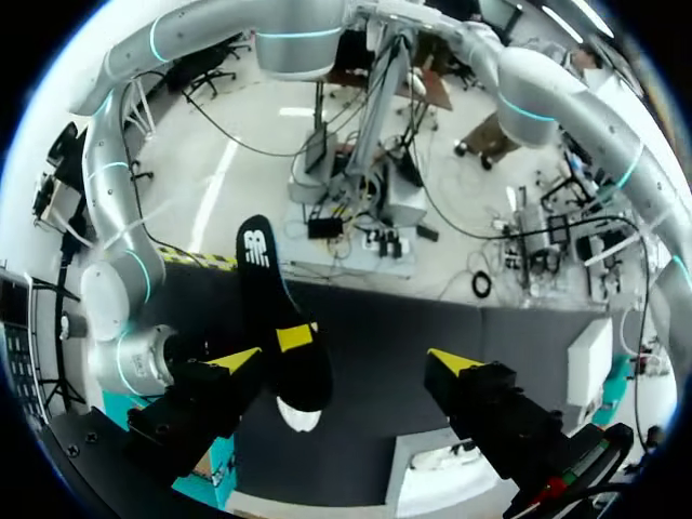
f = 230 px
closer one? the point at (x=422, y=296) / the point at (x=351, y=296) The point at (x=351, y=296) is closer to the camera.
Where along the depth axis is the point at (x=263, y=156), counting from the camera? 1.51 metres.
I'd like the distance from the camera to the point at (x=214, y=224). Estimated at 1.35 metres.
